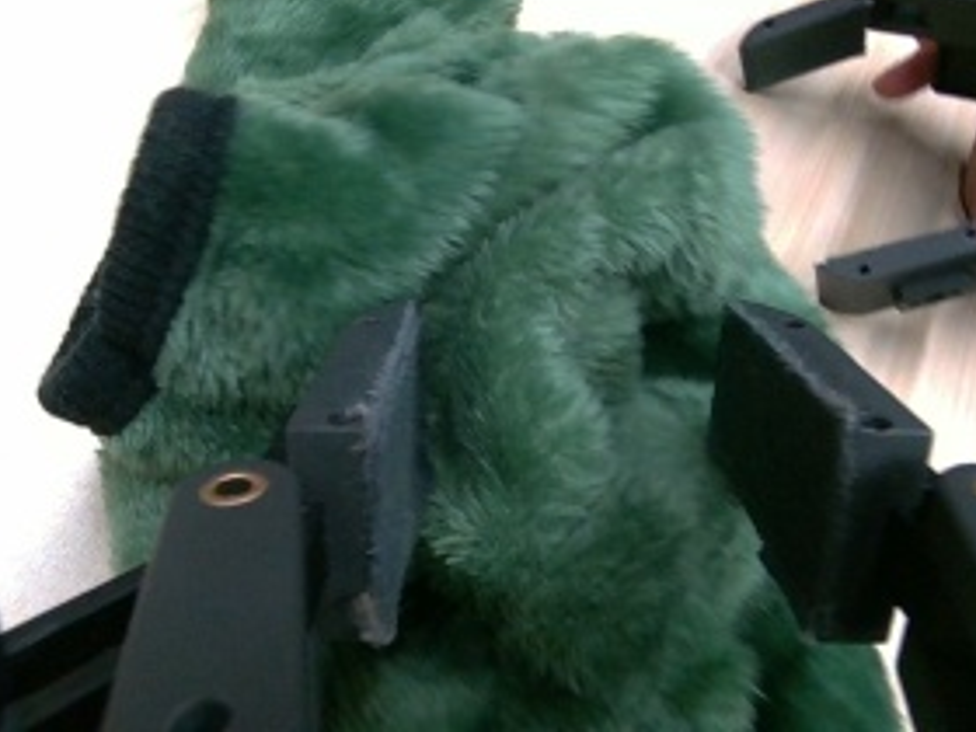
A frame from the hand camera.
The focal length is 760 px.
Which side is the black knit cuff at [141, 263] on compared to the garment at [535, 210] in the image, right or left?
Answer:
Left
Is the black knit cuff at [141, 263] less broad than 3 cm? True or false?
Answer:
True
